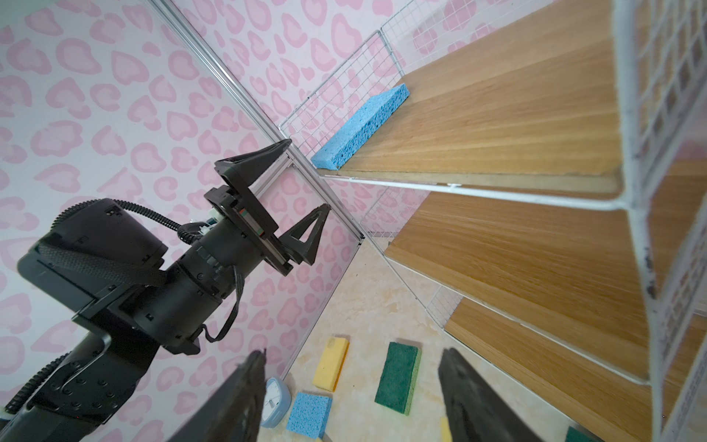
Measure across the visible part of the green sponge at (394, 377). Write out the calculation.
Real span ≈ 7.2 cm
Edges: (381, 374), (415, 382)
Apparent span = sqrt((415 - 381)^2 + (382 - 374)^2) = 35 px
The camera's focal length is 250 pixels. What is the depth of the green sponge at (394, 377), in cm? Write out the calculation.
Depth = focal length * real span / apparent span = 250 * 7.2 / 35 = 51.4 cm
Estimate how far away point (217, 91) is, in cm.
72.2
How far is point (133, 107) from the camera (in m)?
0.611
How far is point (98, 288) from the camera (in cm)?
18.5
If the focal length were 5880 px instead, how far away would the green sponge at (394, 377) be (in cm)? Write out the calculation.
Depth = focal length * real span / apparent span = 5880 * 7.2 / 35 = 1209.6 cm
